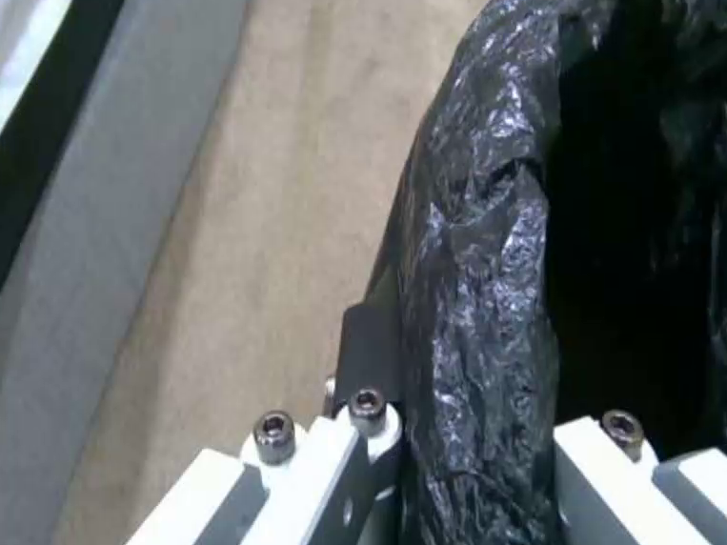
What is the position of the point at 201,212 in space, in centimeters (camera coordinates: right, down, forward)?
(-22.4, -6.2, 65.2)

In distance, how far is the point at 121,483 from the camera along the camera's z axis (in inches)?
19.65

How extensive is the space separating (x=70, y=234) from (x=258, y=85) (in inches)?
14.04

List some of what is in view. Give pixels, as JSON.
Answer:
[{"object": "crinkled black bag", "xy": [489, 229]}]

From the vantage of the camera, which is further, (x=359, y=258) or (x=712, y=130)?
(x=359, y=258)

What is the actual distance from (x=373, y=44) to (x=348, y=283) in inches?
13.24

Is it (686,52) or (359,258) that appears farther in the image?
(359,258)

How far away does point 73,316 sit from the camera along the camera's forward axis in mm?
491

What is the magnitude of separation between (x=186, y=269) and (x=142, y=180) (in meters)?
0.10

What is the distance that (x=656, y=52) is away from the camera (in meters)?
0.15

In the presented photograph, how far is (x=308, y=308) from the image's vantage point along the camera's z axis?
55.5cm

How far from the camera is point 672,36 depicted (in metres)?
0.15

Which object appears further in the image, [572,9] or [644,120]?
[644,120]

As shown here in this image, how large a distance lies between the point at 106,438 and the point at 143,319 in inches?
4.58

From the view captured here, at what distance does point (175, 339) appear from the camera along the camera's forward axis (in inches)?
22.42

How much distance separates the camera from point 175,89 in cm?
64.1

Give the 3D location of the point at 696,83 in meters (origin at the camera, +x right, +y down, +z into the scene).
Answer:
(0.116, -0.049, 0.159)

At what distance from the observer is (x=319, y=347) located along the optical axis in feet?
1.74
